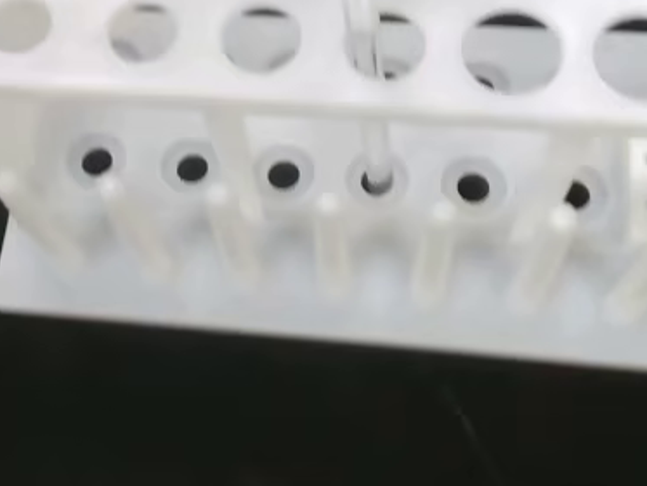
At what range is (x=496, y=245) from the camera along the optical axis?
311 mm

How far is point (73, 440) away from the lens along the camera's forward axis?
301 mm

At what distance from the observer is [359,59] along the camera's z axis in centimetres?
23.8

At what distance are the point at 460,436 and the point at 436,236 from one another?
0.067m

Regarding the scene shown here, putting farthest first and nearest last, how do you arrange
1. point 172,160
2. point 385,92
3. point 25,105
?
point 172,160, point 25,105, point 385,92

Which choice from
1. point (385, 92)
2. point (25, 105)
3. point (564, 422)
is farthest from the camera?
point (564, 422)

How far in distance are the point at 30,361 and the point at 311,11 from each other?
138 mm

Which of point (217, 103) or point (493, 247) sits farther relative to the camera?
point (493, 247)

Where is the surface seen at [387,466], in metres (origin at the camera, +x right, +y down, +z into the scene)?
(0.017, 0.061, 0.297)

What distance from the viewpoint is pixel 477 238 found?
1.024 ft

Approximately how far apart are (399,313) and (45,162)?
0.381ft

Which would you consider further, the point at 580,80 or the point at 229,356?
the point at 229,356

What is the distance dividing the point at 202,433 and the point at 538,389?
0.311 feet

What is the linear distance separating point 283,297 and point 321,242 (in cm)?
3.8

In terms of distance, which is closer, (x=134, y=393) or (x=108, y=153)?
(x=134, y=393)

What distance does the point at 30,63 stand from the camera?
0.241m

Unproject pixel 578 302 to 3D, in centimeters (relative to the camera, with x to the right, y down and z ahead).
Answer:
(7.1, 1.7, 30.5)

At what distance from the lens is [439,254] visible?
0.896ft

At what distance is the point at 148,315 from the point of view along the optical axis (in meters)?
0.309

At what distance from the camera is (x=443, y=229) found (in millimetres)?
258

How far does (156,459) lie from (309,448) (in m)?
0.043

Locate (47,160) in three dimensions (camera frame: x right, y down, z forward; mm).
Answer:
(-85, -25, 320)

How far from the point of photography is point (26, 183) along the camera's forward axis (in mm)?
259
